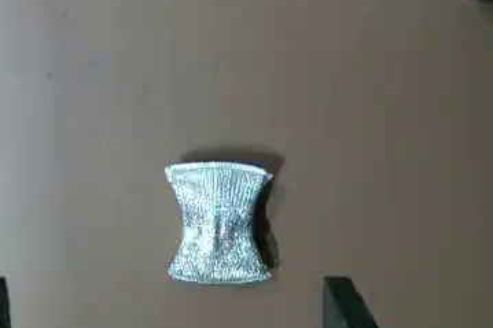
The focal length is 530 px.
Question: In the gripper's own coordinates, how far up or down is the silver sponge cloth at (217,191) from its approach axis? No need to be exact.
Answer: down 6 centimeters

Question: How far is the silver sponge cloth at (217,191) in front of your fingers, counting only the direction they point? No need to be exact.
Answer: roughly 30 centimeters

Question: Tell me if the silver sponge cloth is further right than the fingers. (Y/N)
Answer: Y

